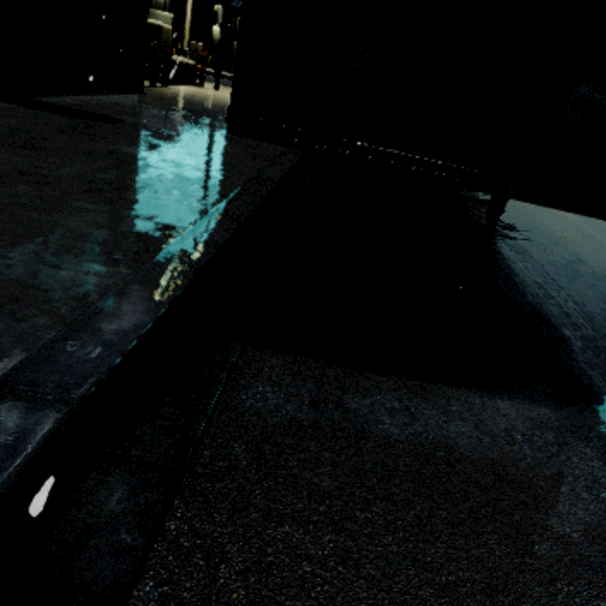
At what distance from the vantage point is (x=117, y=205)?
476cm

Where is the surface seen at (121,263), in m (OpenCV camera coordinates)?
(-1.09, -0.25, 3.59)

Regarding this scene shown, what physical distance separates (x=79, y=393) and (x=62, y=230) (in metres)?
2.06

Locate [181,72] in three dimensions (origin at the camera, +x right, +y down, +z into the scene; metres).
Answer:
(-4.17, -8.25, 20.48)

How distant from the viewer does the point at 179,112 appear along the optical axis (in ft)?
39.4

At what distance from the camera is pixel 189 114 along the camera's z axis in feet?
39.7

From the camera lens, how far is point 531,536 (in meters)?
2.22

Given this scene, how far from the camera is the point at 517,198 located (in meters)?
2.97

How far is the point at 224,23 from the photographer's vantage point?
67.4ft

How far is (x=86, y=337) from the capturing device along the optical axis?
2.63 m

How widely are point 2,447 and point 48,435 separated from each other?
14cm

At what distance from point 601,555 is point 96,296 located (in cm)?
274

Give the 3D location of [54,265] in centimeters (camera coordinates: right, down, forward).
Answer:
(-139, -22, 339)

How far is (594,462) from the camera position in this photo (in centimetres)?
279

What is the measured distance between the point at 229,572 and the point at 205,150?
709 cm

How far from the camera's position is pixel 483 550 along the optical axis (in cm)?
212
